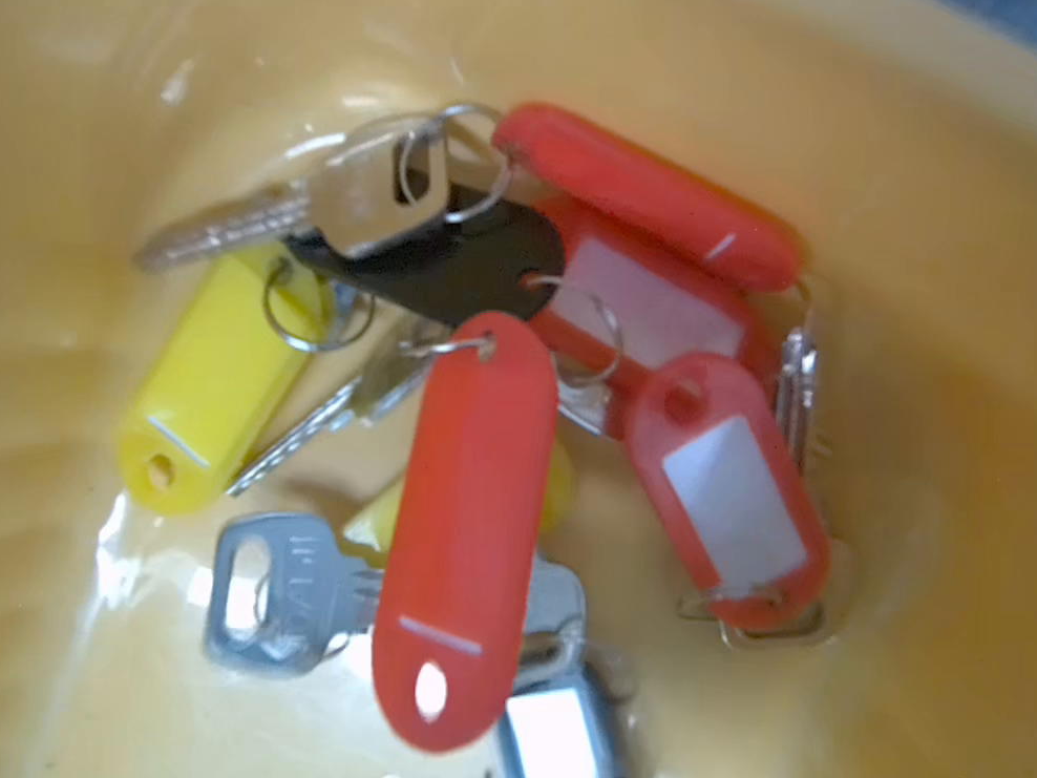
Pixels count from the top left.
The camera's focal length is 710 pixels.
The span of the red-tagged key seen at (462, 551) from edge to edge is 2 cm.
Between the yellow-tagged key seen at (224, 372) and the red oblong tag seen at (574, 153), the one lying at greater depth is the yellow-tagged key.
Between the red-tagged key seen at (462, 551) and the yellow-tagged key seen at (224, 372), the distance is 6 cm.
